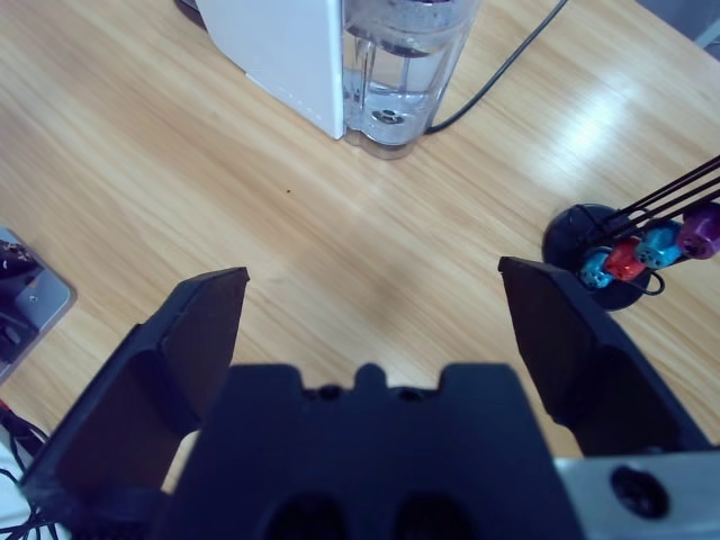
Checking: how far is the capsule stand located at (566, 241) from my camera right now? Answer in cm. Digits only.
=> 33.2
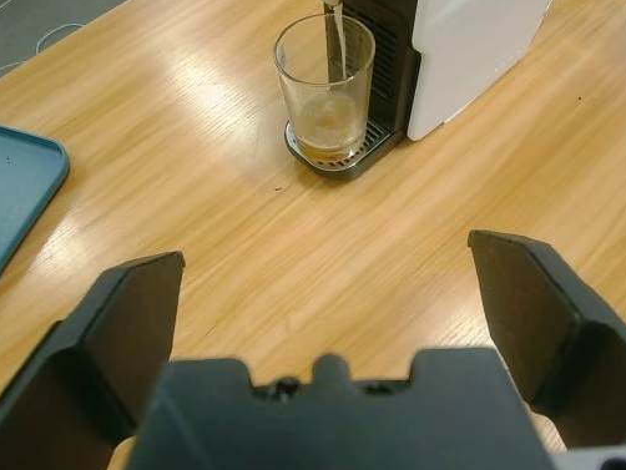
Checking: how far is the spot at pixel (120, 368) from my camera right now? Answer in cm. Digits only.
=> 8.1
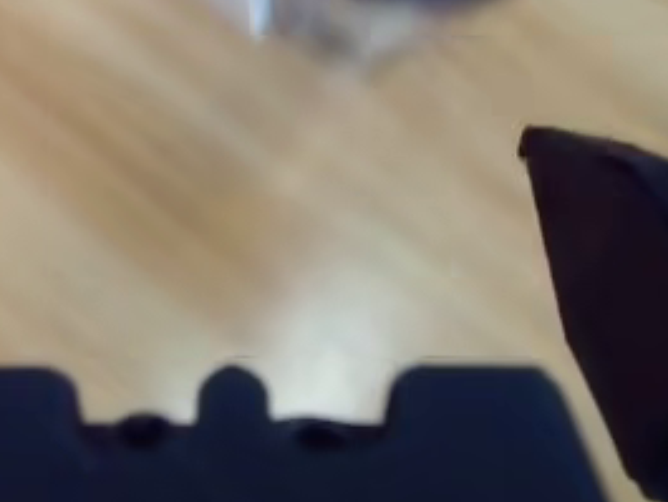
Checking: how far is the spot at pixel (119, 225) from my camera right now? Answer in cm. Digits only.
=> 36.6
